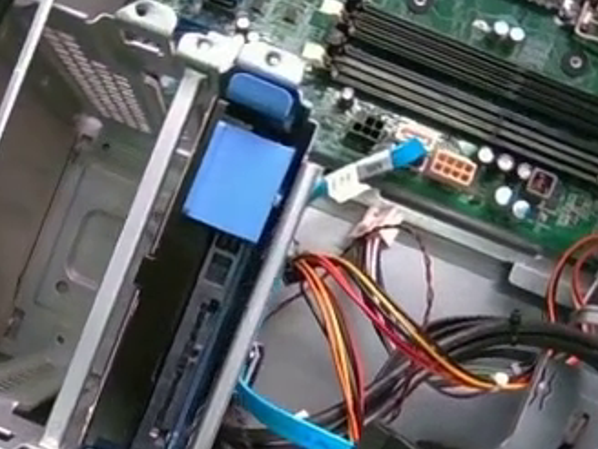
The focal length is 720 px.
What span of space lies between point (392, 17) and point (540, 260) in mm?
130

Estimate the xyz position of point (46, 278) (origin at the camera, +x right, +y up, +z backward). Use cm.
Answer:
(-12.0, -2.5, -33.2)

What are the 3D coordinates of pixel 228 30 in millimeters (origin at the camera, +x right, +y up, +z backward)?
(-33, 86, -335)

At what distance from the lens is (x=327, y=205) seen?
348 mm

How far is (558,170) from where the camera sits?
13.48 inches

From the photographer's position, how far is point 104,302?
18.7 centimetres

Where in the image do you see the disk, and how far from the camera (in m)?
[212, 285], 0.191 m

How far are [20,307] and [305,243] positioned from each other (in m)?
0.139

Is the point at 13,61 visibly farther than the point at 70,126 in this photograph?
No

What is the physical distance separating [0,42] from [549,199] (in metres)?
0.253

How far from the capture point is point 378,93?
1.100ft

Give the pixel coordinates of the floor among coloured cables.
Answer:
(319, 365)

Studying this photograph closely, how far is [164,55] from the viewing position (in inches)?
8.10

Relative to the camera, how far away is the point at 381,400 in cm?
28.0

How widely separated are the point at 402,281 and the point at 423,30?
0.371ft

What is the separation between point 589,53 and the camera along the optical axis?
0.353 meters

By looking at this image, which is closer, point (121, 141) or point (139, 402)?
point (139, 402)

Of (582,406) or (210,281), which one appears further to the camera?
(582,406)

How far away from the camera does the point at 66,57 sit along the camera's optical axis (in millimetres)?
243
